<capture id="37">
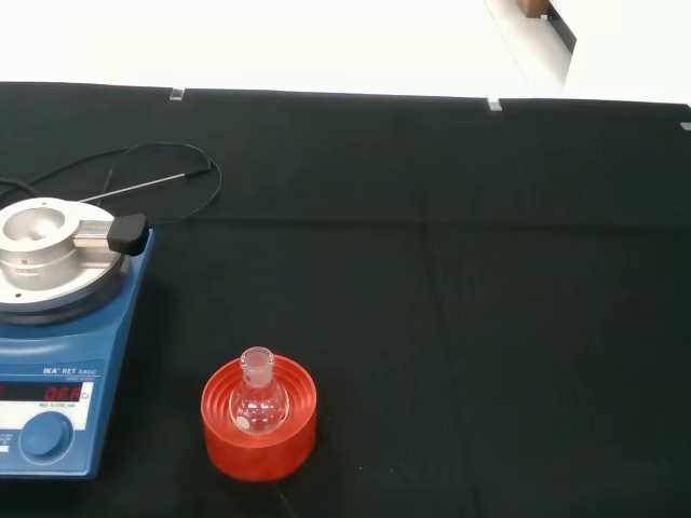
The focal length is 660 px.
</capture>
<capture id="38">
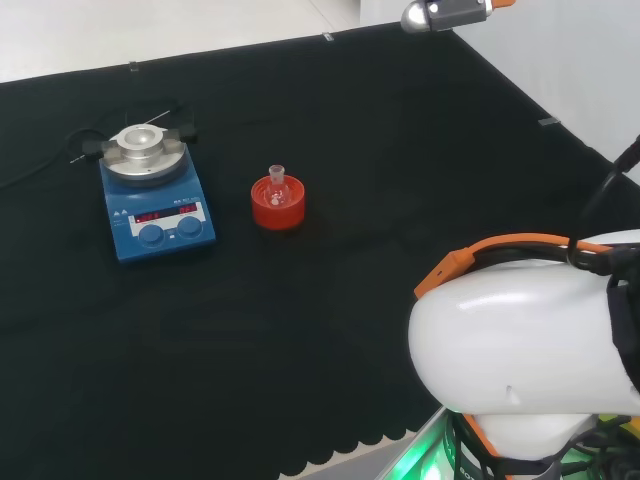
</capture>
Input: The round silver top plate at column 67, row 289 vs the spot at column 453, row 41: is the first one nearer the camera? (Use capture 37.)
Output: Yes.
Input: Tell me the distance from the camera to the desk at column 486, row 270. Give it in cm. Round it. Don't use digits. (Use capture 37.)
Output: Seventy-five centimetres.
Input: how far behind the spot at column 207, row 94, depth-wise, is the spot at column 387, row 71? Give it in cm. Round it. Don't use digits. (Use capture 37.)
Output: Twenty-three centimetres.
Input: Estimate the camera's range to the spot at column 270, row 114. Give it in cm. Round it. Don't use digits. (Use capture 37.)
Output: Ninety-nine centimetres.
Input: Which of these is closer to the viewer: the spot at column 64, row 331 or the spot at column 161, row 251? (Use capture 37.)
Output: The spot at column 64, row 331.
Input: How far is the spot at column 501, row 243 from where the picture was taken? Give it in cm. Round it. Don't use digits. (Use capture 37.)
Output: Seventy-nine centimetres.
